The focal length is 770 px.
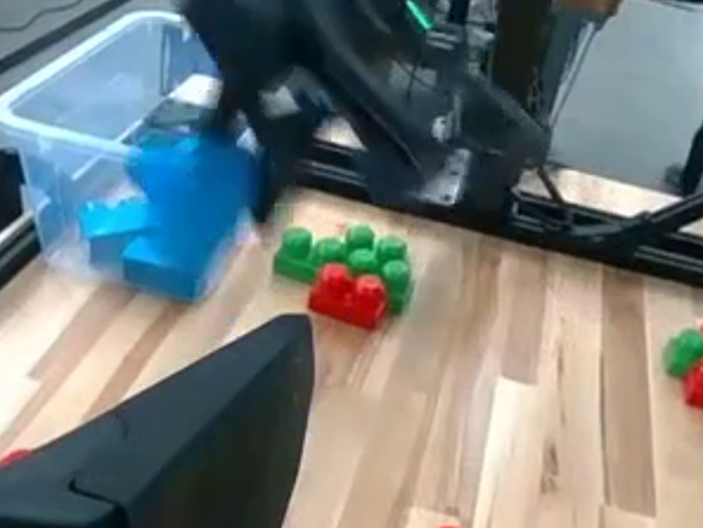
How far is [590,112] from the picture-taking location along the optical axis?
2.895 metres

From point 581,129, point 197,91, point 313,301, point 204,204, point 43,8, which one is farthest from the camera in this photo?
point 43,8

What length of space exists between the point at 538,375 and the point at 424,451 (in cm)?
13.5

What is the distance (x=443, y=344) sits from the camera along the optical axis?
0.669 metres

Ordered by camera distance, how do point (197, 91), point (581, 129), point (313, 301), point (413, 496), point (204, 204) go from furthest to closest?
point (581, 129) > point (197, 91) > point (313, 301) > point (204, 204) > point (413, 496)

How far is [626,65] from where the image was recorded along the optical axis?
3340 mm

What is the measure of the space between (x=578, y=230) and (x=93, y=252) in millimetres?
466

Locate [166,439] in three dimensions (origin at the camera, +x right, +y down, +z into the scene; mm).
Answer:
(-16, 16, 73)

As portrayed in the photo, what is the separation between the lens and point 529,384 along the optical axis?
63.9cm

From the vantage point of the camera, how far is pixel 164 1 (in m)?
3.503

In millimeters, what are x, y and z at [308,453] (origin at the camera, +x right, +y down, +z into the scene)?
(-28, 135, 568)

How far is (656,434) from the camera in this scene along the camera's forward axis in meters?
0.607

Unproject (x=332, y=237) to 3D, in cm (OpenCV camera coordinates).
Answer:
(-1.6, -2.7, 77.6)

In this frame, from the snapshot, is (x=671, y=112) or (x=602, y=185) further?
(x=671, y=112)

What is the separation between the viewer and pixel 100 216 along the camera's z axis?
2.113ft

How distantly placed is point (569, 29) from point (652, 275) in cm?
111.9

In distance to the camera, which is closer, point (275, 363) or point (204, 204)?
point (275, 363)

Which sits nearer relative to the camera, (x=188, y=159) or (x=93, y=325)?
(x=188, y=159)

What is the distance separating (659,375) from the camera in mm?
663

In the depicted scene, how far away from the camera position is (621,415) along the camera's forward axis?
24.44 inches

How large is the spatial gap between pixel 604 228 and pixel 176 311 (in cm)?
43.3

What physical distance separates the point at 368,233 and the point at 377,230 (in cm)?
7.6

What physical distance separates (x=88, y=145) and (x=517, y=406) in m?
0.382
